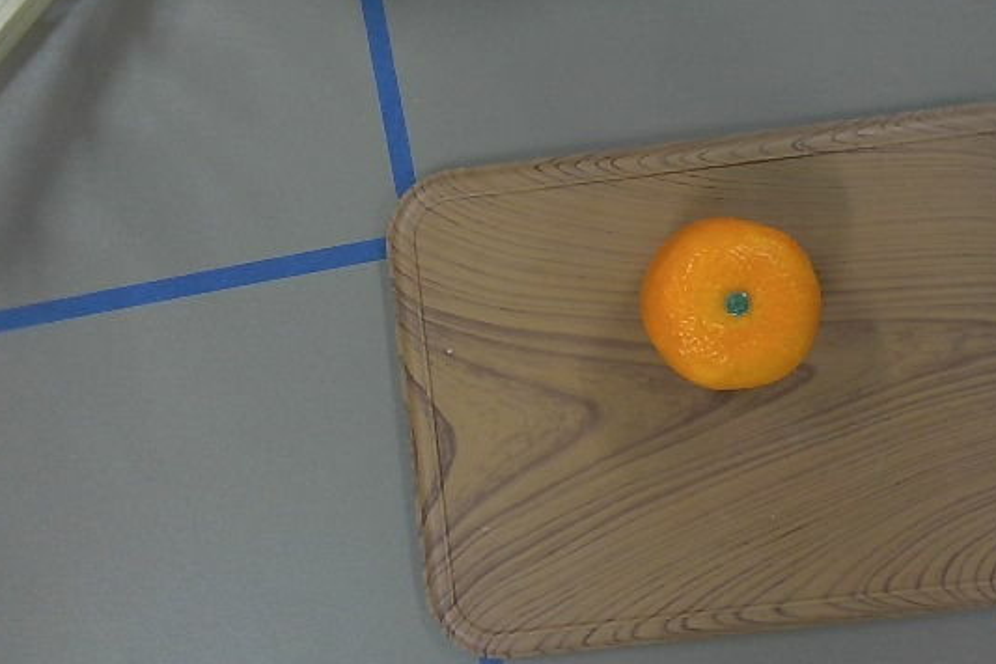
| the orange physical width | 6.9 cm |
